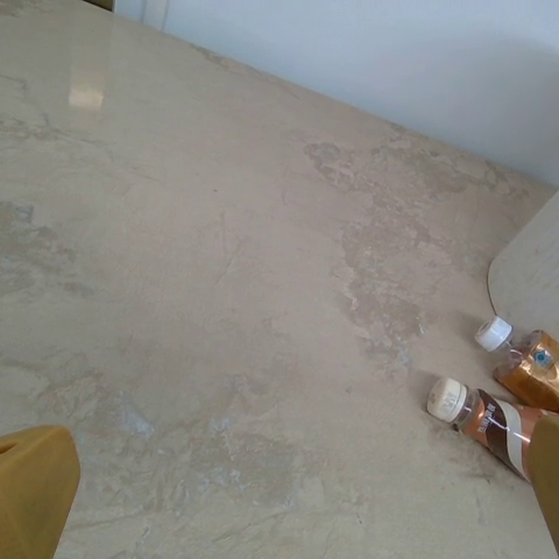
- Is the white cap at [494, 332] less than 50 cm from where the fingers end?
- Yes
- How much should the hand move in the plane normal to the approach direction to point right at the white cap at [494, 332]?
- Right: 17.4 cm, down: 14.9 cm
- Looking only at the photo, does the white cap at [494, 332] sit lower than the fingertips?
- No
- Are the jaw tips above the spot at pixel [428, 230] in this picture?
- No
